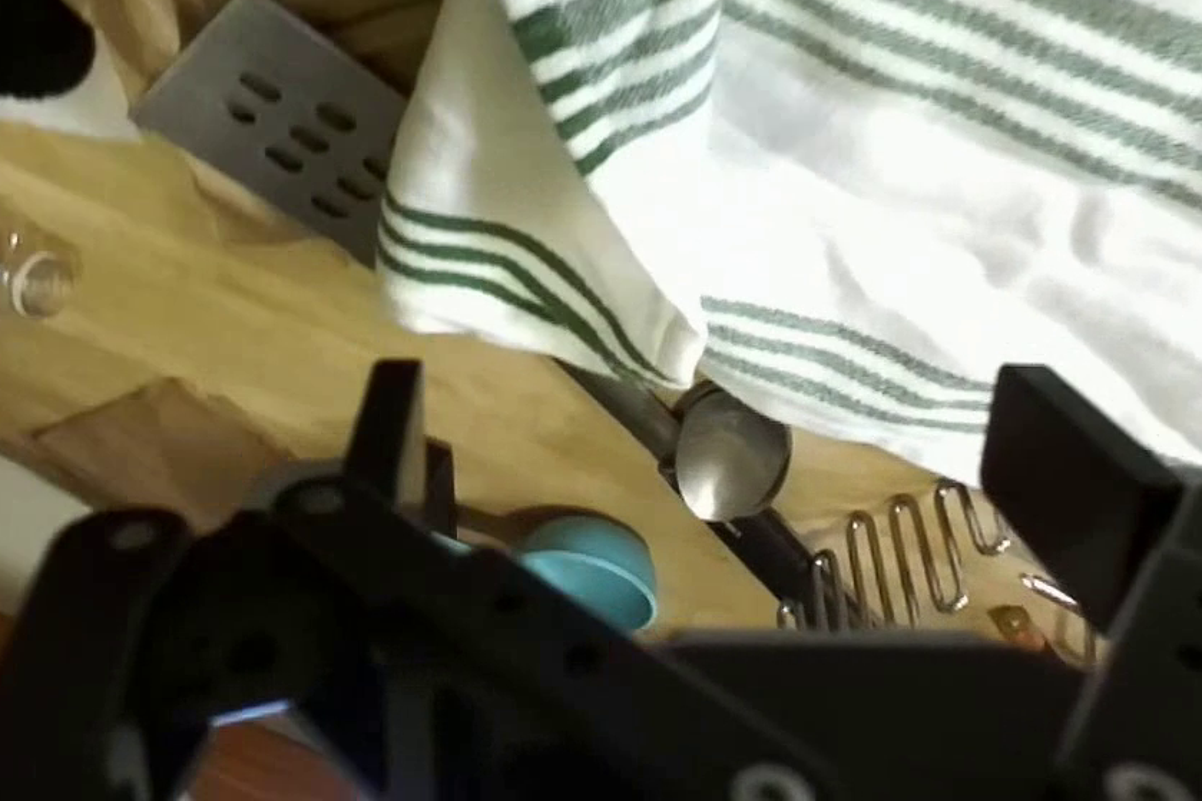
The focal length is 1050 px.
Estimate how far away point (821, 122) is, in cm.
29.5
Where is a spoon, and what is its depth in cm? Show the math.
Location: (732, 452)
Endpoints: (679, 434), (777, 492)
Size in pixels = √((777 − 679)² + (492 − 434)²) = 114 px
Physical size ≈ 4.4 cm
Depth = focal length × physical size ÷ size in pixels = 1050 × 4.4 ÷ 114 = 40.5 cm
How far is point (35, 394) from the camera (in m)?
0.59
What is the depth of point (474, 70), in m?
0.29
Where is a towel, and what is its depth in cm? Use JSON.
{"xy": [911, 101], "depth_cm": 28.0}
